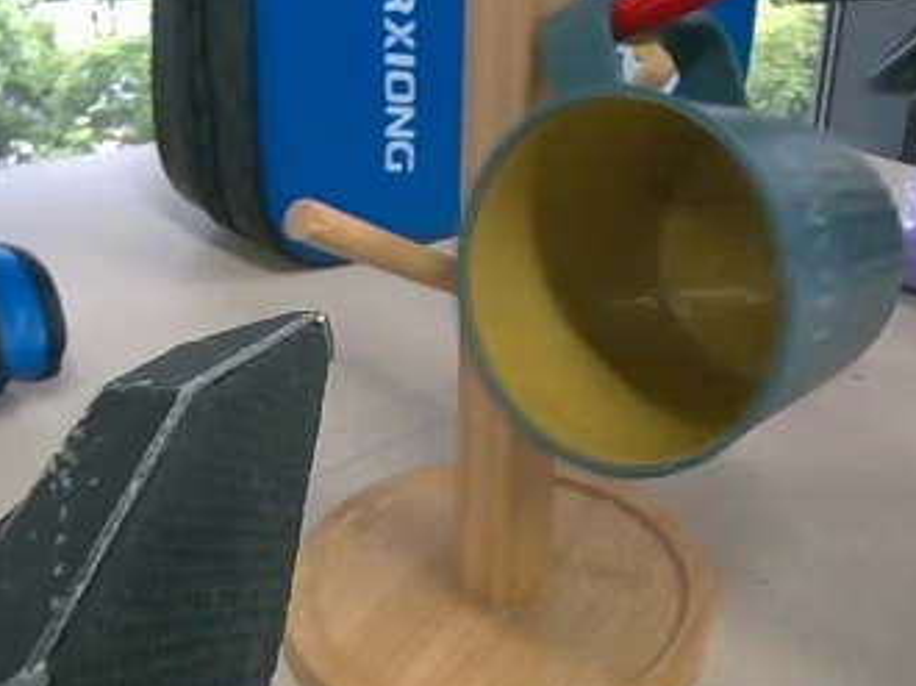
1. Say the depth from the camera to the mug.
29.1 cm
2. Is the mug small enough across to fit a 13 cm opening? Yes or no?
Yes
